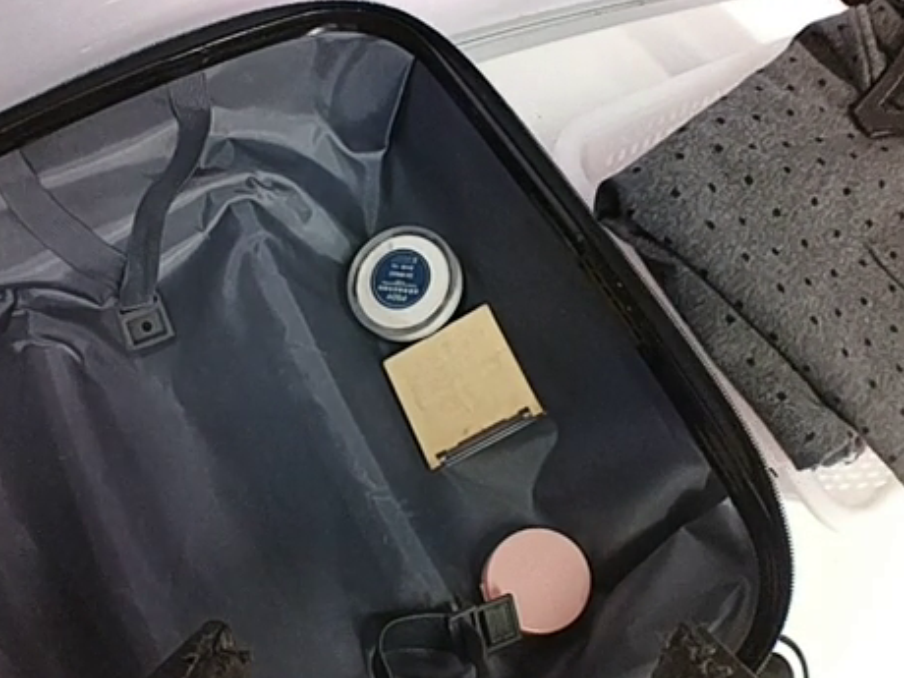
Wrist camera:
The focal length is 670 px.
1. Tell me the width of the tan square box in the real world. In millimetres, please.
Roughly 67 millimeters
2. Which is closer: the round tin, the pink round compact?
The pink round compact
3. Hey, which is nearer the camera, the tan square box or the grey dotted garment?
The grey dotted garment
